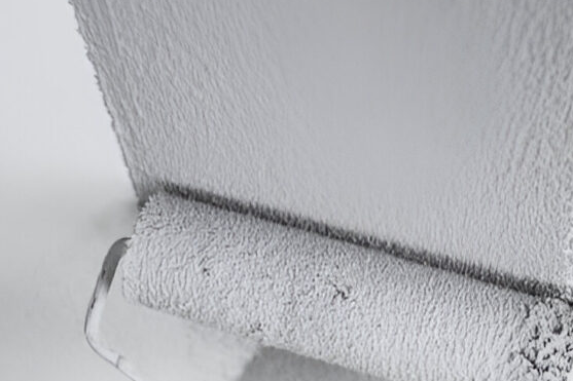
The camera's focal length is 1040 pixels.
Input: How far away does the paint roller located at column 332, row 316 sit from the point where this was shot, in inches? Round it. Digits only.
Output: 21
